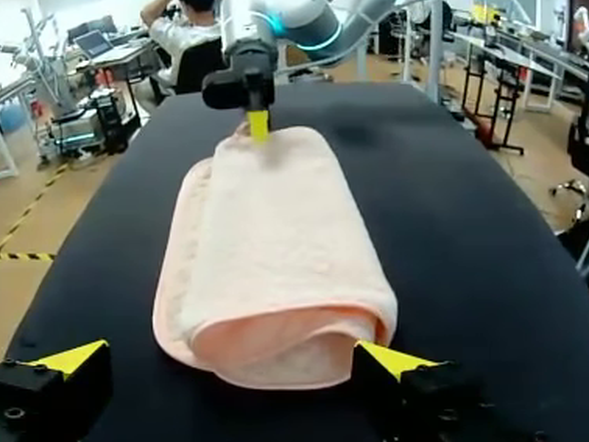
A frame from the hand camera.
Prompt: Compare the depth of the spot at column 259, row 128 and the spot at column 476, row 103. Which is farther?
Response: The spot at column 476, row 103

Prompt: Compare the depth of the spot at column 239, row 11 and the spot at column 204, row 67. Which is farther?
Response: The spot at column 204, row 67

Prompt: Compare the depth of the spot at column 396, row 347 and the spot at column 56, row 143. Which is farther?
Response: The spot at column 56, row 143

